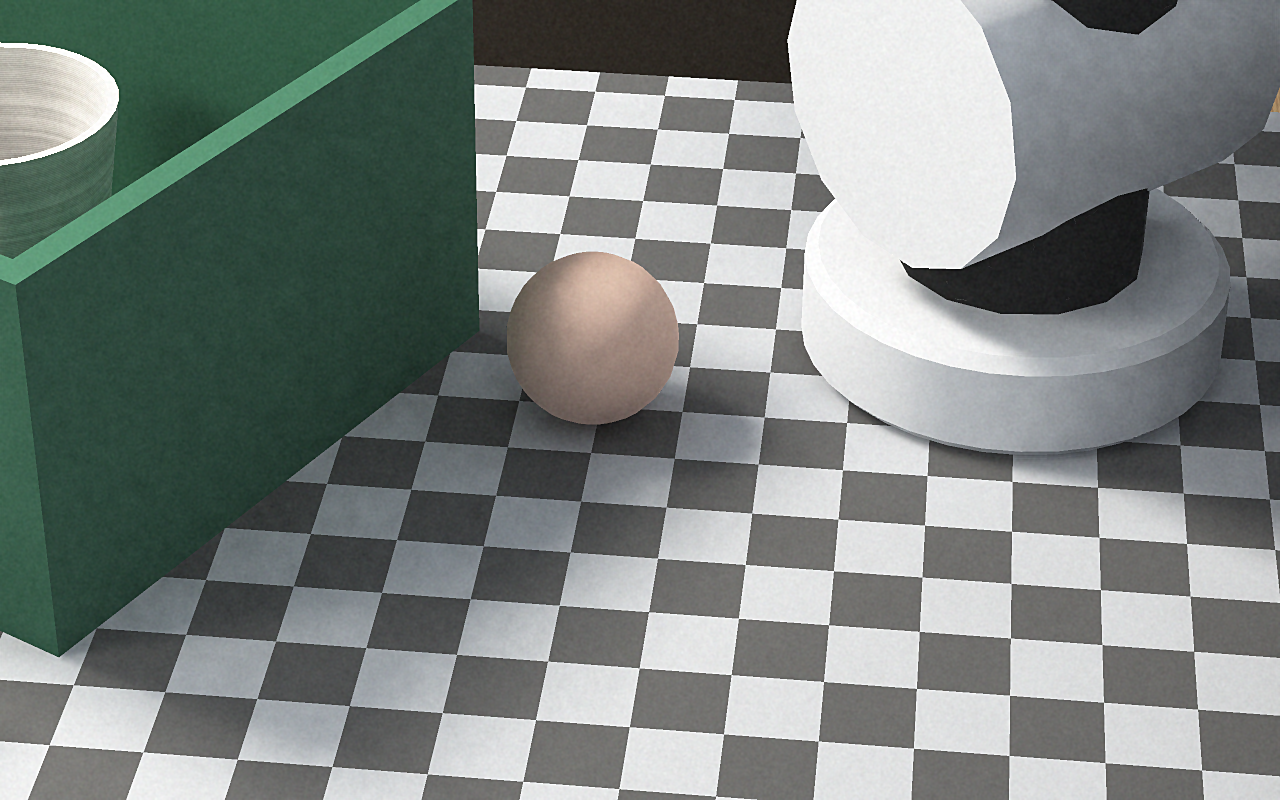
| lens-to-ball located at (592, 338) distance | 93 centimetres. |
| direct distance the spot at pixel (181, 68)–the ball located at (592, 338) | 18 centimetres. |
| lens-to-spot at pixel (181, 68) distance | 101 centimetres. |
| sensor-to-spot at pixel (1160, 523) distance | 92 centimetres. |
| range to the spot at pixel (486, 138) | 111 centimetres. |
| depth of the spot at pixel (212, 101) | 101 centimetres. |
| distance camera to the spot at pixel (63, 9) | 103 centimetres. |
